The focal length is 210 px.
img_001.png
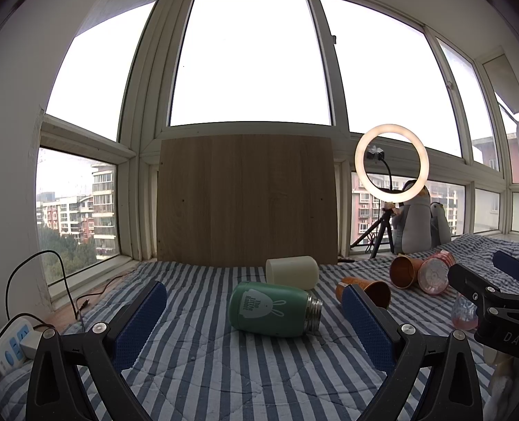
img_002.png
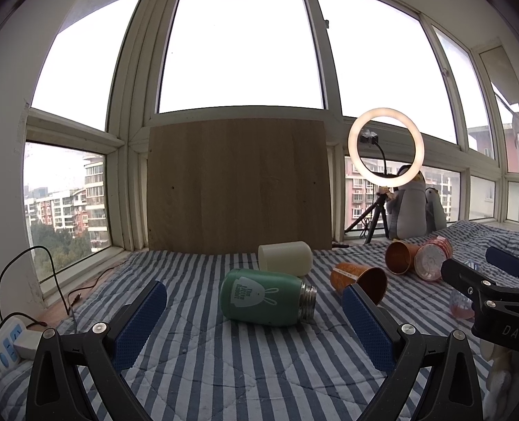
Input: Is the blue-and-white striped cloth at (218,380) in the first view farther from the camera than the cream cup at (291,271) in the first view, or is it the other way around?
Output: The cream cup
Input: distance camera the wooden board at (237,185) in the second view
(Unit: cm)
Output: Approx. 58.8 centimeters
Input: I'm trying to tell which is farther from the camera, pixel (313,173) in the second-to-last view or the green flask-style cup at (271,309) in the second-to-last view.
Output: Pixel (313,173) in the second-to-last view
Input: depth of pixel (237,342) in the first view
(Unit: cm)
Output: Approx. 24.2 centimeters
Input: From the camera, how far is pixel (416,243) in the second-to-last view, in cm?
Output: Approx. 61.5 centimeters
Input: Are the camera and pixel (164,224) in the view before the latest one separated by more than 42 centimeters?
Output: Yep
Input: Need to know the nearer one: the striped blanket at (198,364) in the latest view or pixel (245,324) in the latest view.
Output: The striped blanket at (198,364) in the latest view
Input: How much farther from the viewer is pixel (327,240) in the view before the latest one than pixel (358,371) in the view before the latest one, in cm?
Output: Approx. 43.9 centimeters
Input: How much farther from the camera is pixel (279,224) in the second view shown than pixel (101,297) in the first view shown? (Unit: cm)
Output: 28.2 centimeters
